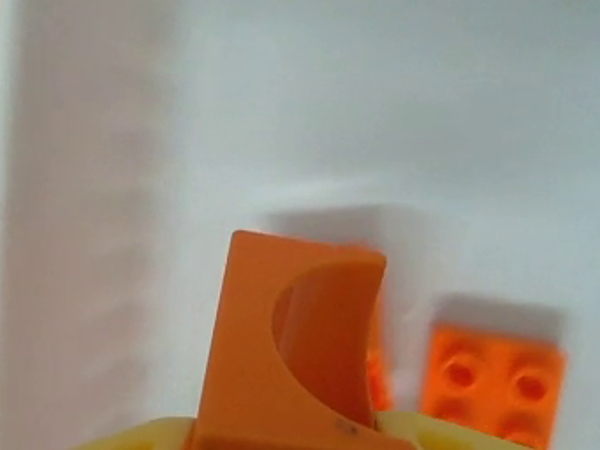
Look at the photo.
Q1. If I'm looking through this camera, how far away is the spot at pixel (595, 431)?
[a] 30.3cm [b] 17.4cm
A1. b

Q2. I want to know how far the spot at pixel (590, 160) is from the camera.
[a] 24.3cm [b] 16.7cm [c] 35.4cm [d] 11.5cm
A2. b

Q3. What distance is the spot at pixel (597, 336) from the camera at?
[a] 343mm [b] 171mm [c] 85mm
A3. b

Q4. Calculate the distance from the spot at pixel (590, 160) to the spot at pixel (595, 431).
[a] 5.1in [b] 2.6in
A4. b

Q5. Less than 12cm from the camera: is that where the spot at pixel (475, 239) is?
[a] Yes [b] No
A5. b

